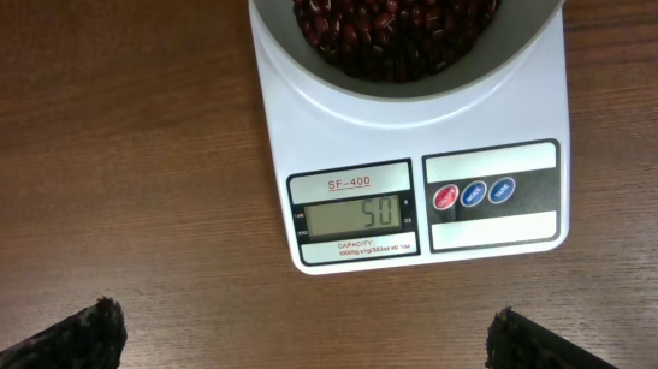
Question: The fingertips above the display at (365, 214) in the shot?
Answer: no

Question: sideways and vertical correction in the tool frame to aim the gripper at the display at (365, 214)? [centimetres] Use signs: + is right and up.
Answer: 2.9, -3.6

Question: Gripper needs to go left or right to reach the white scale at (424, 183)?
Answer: right

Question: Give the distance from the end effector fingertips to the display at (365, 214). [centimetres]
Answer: 12.8

